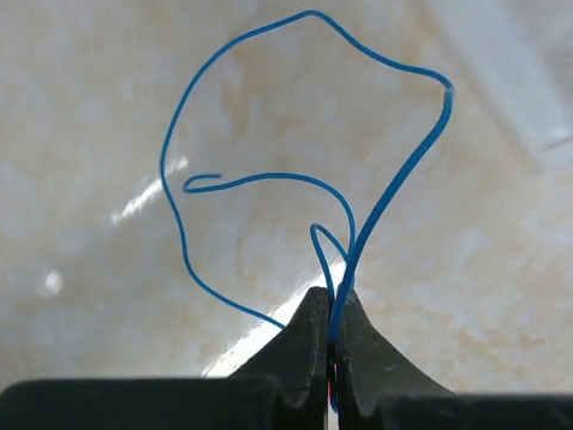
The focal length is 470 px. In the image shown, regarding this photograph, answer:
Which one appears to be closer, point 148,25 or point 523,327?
point 148,25

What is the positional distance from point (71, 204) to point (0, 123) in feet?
0.16

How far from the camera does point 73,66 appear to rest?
23.9cm

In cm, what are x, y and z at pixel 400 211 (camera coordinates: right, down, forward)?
(6.9, -0.2, 27.9)

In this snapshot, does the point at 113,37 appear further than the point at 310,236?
No

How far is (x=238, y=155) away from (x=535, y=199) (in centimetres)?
19.0

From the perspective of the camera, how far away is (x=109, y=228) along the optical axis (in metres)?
0.26

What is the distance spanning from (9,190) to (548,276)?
32.8 centimetres

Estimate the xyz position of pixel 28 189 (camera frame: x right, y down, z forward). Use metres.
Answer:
(-0.130, -0.013, 0.249)

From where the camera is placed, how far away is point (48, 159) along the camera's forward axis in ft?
0.81

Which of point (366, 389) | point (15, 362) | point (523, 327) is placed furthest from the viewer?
point (523, 327)

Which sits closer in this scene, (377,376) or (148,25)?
(377,376)

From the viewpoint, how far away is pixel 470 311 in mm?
303

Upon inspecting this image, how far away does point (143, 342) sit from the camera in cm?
27.7

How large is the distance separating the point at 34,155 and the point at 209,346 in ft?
0.46

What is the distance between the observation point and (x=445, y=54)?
260 mm

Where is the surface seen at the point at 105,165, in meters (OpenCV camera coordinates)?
(-0.093, -0.025, 0.251)

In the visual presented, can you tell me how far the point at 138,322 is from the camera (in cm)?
27.4

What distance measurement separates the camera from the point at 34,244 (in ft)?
0.84

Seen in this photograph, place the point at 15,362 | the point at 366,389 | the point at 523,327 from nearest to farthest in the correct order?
the point at 366,389 → the point at 15,362 → the point at 523,327

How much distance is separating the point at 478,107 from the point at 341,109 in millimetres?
83

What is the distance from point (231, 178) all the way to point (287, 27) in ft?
0.28

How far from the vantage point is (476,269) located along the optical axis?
0.30 m
